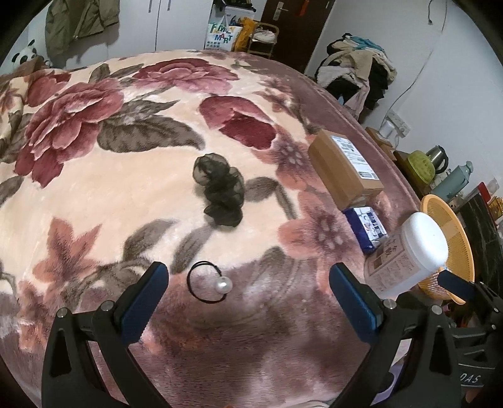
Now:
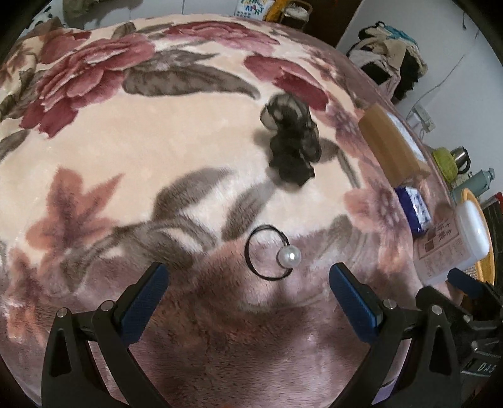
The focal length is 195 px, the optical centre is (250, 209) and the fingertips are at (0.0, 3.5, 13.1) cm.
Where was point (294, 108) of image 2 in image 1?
[216, 165]
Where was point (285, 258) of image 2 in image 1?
[219, 286]
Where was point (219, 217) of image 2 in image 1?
[168, 257]
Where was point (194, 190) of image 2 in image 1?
[149, 238]
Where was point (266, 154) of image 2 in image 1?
[205, 202]
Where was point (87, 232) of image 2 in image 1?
[79, 269]
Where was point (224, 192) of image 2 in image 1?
[171, 238]
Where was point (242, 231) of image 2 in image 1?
[184, 267]
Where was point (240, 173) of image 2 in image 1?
[182, 222]
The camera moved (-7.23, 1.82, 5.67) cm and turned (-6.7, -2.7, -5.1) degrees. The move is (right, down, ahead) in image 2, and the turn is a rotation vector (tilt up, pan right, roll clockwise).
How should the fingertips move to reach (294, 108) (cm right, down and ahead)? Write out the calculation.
In image 1: (216, 165)
Lens distortion: too large to triangulate
Depth ≈ 17.0 cm
Right of the camera ≈ 4.3 cm
Down from the camera ≈ -10.0 cm
From the fingertips = (right, down, depth) - fingertips = (4.3, -10.0, 17.0) - (0.0, 3.5, 13.1) = (4.3, -13.5, 3.9) cm
If I closed now, would that point be between the fingertips? no
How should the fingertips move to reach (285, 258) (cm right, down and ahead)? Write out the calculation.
In image 1: (219, 286)
Lens distortion: too large to triangulate
Depth ≈ 18.9 cm
Right of the camera ≈ 3.5 cm
Down from the camera ≈ 4.9 cm
From the fingertips = (right, down, depth) - fingertips = (3.5, 4.9, 18.9) - (0.0, 3.5, 13.1) = (3.5, 1.4, 5.8) cm
If I closed now, would that point be between the fingertips? no
